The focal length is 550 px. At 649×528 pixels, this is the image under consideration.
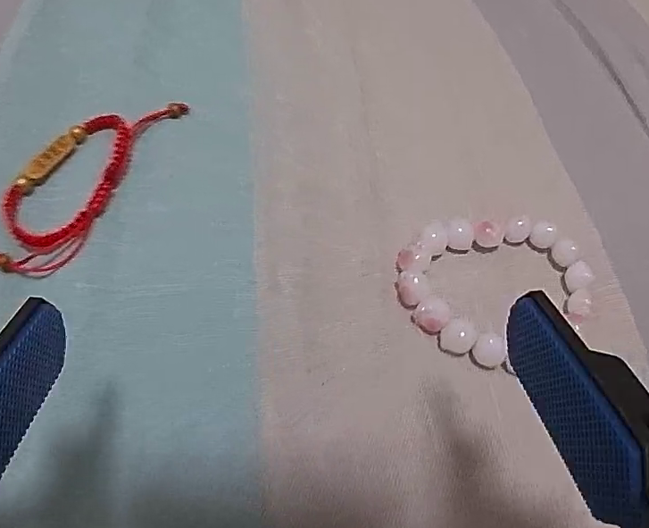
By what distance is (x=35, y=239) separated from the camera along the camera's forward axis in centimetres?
18.6

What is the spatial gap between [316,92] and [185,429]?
0.533 feet

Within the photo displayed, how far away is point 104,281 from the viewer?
186 mm

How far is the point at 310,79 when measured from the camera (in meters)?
0.25

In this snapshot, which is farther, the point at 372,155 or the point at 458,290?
the point at 372,155

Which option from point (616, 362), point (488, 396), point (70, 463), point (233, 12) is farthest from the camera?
point (233, 12)

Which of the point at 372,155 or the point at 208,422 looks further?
the point at 372,155

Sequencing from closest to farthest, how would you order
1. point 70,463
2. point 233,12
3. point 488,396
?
1. point 70,463
2. point 488,396
3. point 233,12

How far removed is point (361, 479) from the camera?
0.16 metres

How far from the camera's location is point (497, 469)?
166 millimetres

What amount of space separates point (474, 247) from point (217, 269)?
9.7 centimetres

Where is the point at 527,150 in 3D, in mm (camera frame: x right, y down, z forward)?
(96, -50, 242)

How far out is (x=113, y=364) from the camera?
17.2cm

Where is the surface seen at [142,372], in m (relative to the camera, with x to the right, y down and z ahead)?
(-0.059, 0.037, 0.172)

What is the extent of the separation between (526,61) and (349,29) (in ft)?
0.34

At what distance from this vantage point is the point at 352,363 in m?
0.18

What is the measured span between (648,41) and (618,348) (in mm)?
245

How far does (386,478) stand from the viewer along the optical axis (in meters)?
0.16

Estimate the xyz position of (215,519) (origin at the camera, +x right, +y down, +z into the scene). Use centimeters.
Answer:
(-3.1, 7.8, 15.1)

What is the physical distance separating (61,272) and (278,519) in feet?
0.38

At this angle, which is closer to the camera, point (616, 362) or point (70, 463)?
point (616, 362)

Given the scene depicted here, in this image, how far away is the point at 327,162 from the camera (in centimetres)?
22.6

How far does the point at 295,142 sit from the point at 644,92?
0.22 metres
